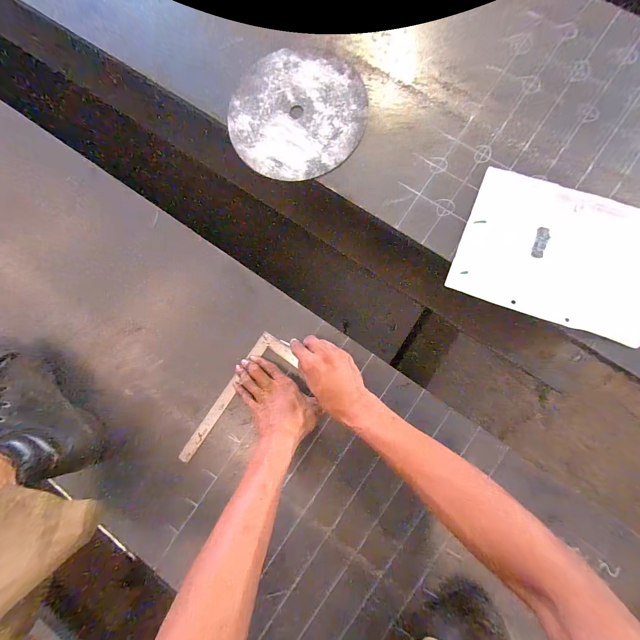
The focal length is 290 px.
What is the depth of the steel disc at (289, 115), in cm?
51.7
